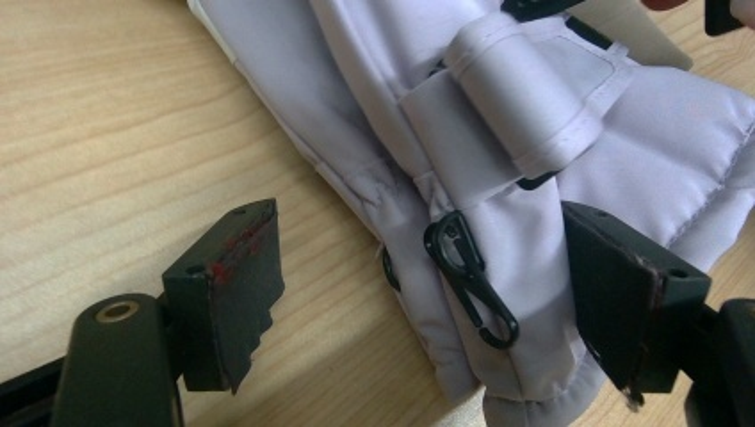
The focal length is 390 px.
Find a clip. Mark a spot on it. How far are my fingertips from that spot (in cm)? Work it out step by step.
Where the fingertips would meet: at (410, 239), depth ≈ 11.4 cm
Clip: at (467, 276), depth ≈ 8.0 cm
Ahead = object depth - fingertip depth = 8.0 - 11.4 = -3.4 cm
Right of the fingertips ≈ 0.9 cm
Down from the fingertips ≈ 0.6 cm
Total distance = √(ahead² + right² + down²) = √((-3.4)² + 0.9² + 0.6²) = 3.6 cm
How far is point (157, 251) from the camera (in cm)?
9.8
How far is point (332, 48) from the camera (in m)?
0.083
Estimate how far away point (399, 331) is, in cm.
10.9
